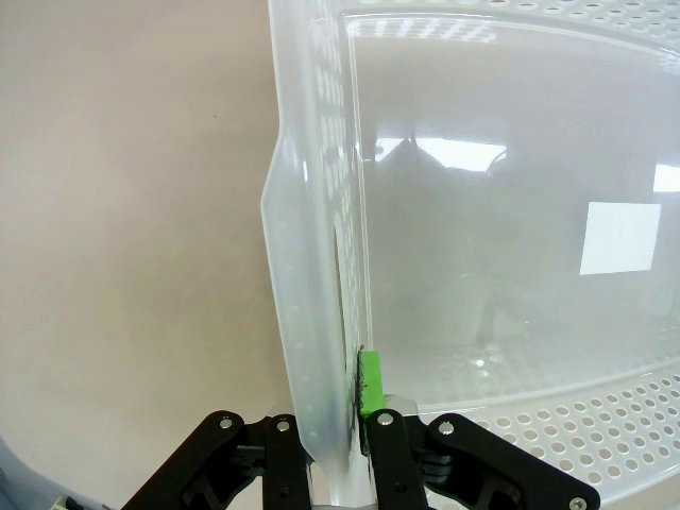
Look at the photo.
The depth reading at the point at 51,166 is 173 millimetres.
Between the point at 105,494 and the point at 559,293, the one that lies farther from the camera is the point at 105,494.
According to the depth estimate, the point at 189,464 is 82 millimetres from the camera.
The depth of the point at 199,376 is 210 millimetres.
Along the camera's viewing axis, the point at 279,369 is 201 millimetres out.
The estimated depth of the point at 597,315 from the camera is 186 millimetres.
